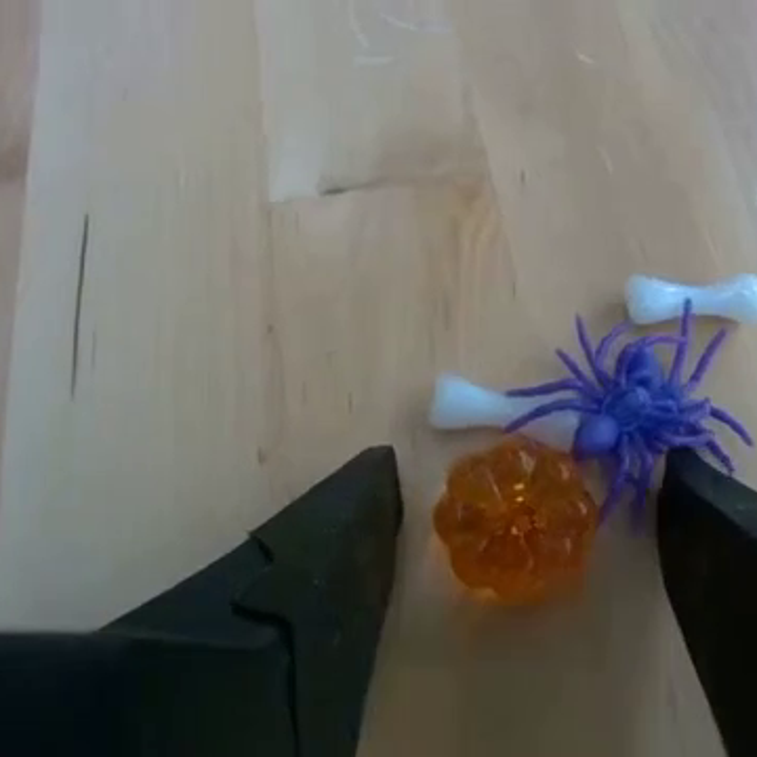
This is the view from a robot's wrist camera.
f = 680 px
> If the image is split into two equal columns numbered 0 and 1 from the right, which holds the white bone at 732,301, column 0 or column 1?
column 0
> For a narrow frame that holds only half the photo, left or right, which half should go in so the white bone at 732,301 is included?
right
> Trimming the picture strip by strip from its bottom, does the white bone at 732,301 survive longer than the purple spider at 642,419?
yes
